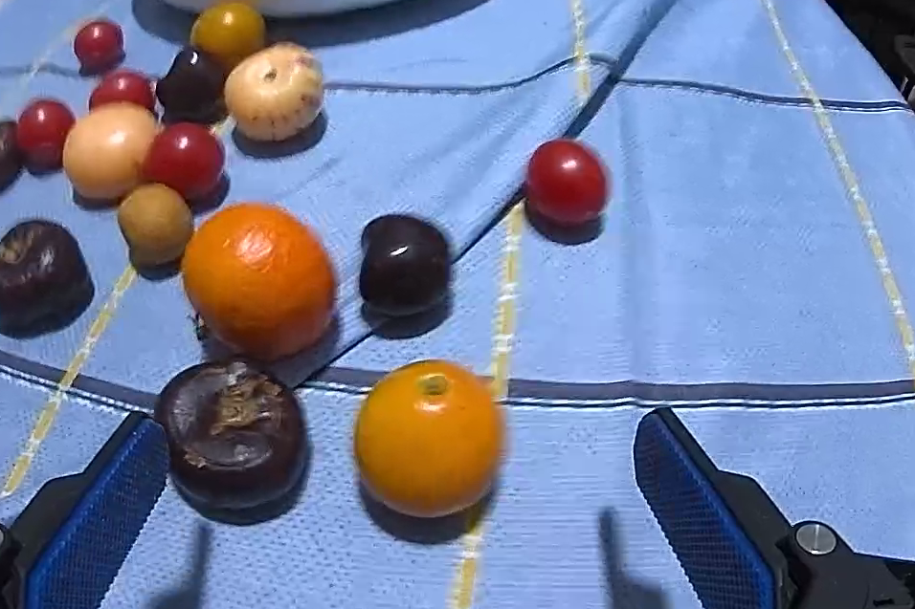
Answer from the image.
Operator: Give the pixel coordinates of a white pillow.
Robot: no white pillow visible
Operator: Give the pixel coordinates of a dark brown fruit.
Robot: column 234, row 432
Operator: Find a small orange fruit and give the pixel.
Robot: column 429, row 437
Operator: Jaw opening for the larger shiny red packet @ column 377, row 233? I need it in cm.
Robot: larger shiny red packet not found
